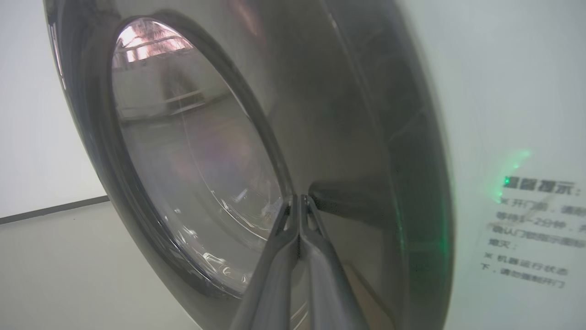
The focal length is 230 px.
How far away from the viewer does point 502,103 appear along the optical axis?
57 millimetres

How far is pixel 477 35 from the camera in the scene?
2.25 inches

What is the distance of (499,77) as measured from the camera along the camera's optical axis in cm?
5.6

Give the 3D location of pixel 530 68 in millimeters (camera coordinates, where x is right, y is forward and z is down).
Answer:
(61, 54, -25)

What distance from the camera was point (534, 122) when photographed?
0.056 metres

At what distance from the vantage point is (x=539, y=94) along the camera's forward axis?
0.054 metres

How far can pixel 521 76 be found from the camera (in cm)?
5.5

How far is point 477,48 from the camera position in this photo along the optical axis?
58 millimetres

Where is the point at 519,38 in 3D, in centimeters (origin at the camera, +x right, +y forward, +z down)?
(5.7, 5.3, -3.2)

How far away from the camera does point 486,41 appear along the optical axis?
57 mm
